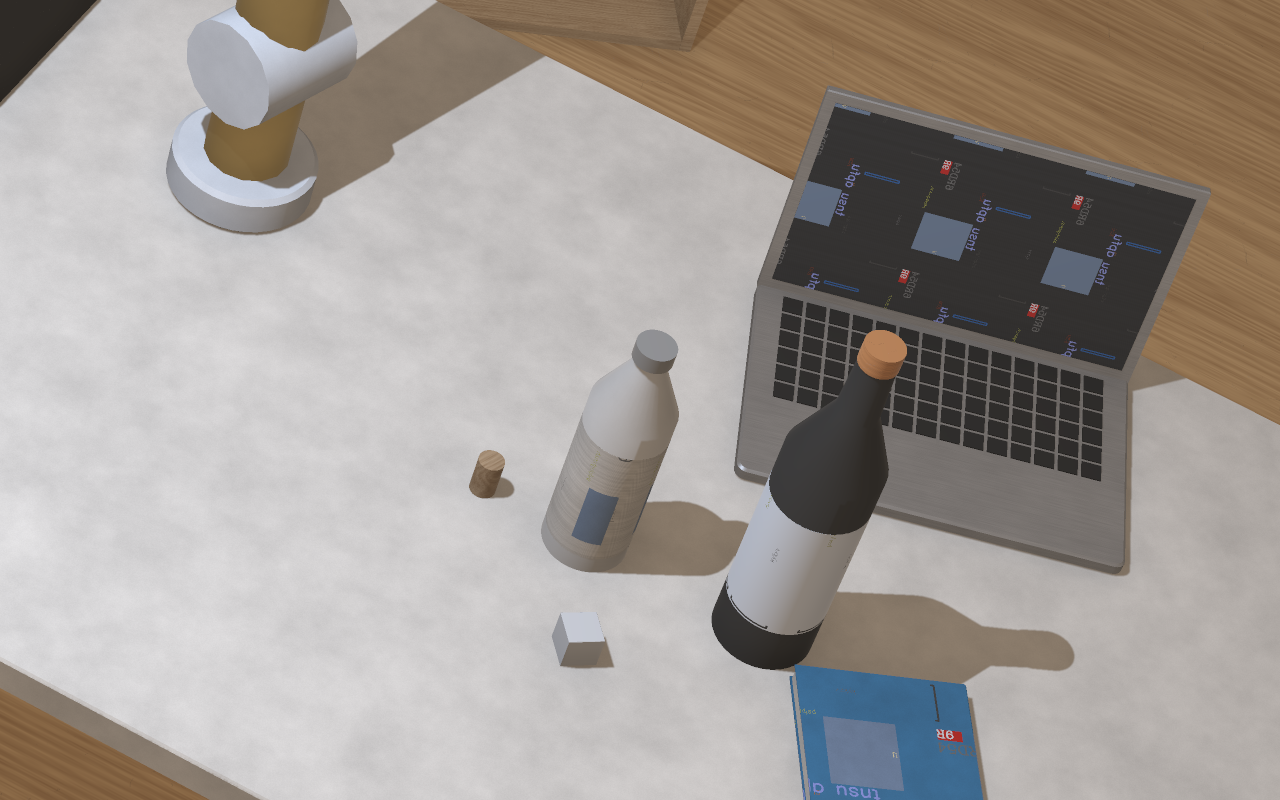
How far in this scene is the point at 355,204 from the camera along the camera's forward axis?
304.4 cm

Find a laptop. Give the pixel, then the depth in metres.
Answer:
(980, 313), 3.086 metres

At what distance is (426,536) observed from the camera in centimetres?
283.0

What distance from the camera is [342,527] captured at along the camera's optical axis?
2815 mm

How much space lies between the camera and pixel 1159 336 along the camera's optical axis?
4.47 meters

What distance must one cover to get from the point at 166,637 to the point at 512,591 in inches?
10.23

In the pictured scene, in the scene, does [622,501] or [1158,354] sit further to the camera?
[1158,354]

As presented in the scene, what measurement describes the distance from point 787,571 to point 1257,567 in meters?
0.46

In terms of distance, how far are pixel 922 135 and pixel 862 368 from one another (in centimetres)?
39.7

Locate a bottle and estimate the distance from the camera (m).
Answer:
(614, 459), 2.762 m

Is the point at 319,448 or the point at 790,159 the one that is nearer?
the point at 319,448

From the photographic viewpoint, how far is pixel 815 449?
2691 mm

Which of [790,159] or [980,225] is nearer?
[980,225]

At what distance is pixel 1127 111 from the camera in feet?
15.53

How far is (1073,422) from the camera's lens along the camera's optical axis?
120.81 inches

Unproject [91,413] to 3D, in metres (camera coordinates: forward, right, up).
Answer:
(2.827, -0.393, -0.010)

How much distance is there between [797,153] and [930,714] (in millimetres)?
1780

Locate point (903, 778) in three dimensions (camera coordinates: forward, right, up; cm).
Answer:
(277.2, 18.5, -26.6)

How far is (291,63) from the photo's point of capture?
288.9cm
